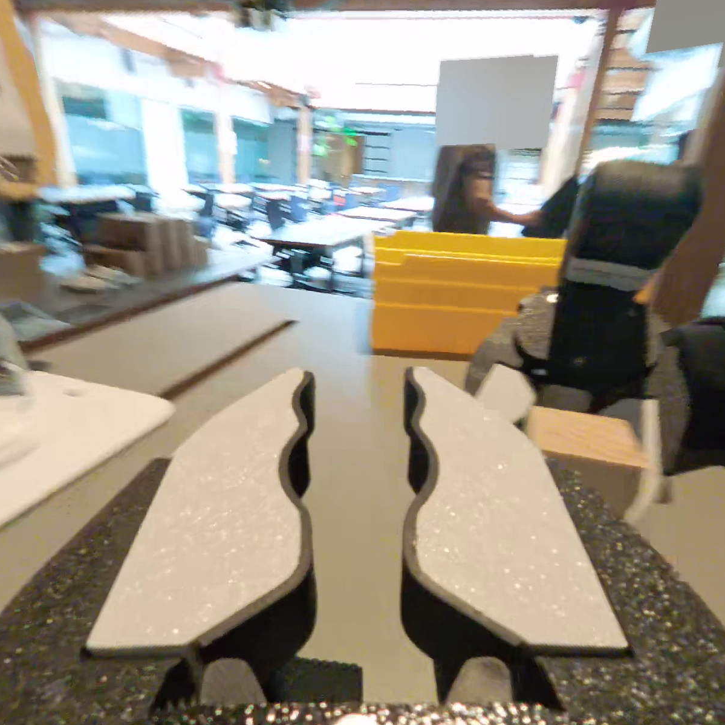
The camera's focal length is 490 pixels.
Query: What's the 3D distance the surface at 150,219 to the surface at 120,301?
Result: 713 millimetres
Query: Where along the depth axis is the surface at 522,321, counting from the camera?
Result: 271 millimetres
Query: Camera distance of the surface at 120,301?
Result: 2120 millimetres
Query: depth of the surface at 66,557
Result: 71 millimetres
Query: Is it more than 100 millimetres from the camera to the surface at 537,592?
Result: no
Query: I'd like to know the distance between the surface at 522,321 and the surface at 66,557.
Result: 245 millimetres
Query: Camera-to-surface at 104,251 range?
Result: 2510 millimetres
